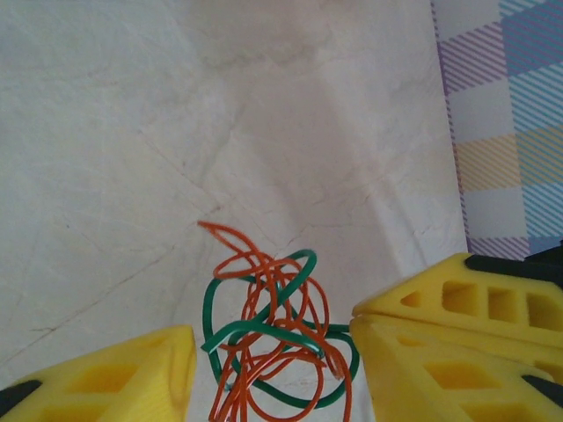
Say the depth of the point at x=69, y=312. Report lengths in m. Answer in JSON. -> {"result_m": 0.137}
Between the point at x=222, y=20 and the point at x=47, y=61, which is further from where the shot was taken? Answer in JSON. -> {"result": "point at x=222, y=20"}
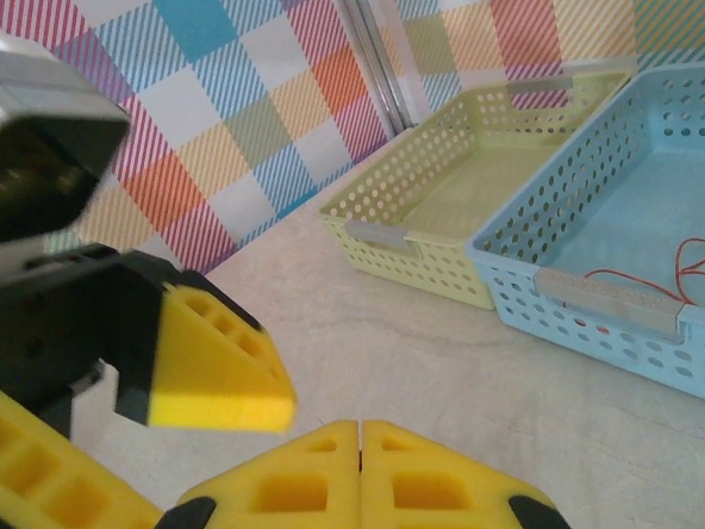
Say the depth of the point at x=632, y=94. Report lengths in m. Answer in JSON. -> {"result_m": 0.432}
Between the point at x=542, y=232 and the point at x=255, y=136, which is further from where the shot was taken? Answer in JSON. -> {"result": "point at x=255, y=136"}
